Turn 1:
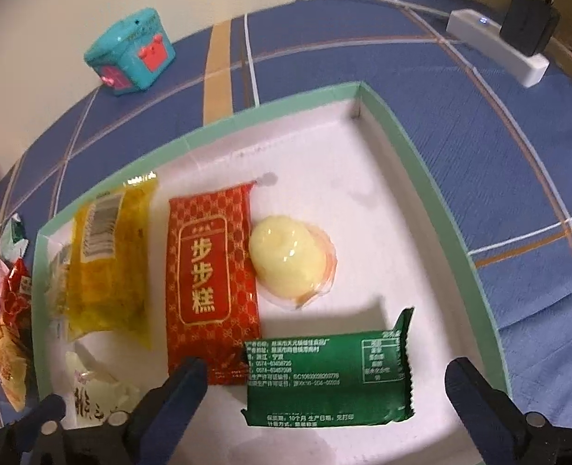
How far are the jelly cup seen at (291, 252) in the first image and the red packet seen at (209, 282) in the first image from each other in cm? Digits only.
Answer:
5.4
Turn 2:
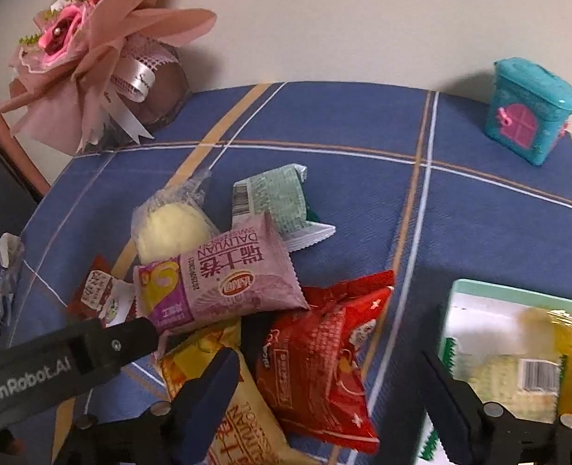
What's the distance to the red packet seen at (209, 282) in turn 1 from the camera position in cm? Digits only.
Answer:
14.7
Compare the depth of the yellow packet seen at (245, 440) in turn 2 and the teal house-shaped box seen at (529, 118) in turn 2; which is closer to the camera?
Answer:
yellow packet
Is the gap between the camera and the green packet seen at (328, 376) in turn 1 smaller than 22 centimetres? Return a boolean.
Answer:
true
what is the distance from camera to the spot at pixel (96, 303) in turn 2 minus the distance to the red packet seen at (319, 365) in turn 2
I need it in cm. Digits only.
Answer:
7.8
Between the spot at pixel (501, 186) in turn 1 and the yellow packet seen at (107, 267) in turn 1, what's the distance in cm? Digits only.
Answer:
24.1
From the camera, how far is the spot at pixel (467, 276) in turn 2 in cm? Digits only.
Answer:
15.1
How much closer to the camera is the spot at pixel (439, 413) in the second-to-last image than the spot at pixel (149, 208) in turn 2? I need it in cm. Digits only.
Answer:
9.6
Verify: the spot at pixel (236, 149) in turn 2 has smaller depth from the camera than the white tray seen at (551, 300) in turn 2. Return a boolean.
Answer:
false
